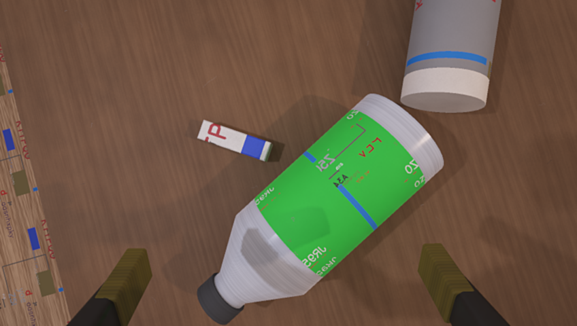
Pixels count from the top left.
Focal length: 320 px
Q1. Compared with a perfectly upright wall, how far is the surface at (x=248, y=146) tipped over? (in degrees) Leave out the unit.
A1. 90

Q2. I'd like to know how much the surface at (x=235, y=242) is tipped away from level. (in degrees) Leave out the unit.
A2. 54

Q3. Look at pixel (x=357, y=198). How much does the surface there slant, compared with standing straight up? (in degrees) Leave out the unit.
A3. 79

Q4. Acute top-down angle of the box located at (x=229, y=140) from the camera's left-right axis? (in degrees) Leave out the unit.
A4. 19

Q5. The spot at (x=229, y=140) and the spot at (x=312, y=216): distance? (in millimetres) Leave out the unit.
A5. 89

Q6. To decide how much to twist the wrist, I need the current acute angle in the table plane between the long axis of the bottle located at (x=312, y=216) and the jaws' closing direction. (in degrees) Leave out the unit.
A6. 42

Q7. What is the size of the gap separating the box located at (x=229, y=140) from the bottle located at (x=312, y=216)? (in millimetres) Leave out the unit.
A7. 18

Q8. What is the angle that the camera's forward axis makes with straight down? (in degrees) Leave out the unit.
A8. 3

